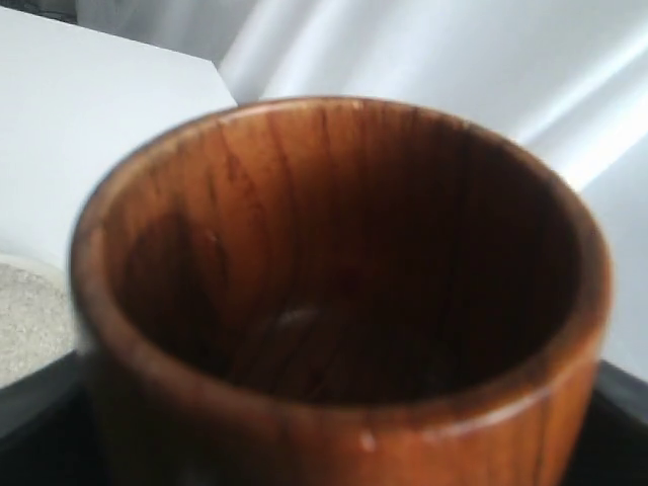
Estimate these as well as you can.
Q1. How do the point at (238, 136) and the point at (120, 147) compare, which is closer to the camera?
A1. the point at (238, 136)

Q2. What's the depth to the point at (273, 36)?
A2. approx. 866mm

Q3. Which object has the greater depth, the point at (431, 133) or the point at (19, 49)?
A3. the point at (19, 49)

Q4. Estimate depth: the point at (505, 204).
A4. approx. 94mm

Q5. Distance of the point at (238, 136) relative to the point at (120, 147)?
A5. approx. 553mm

Q6. Depth to the point at (247, 161), please.
A6. approx. 104mm

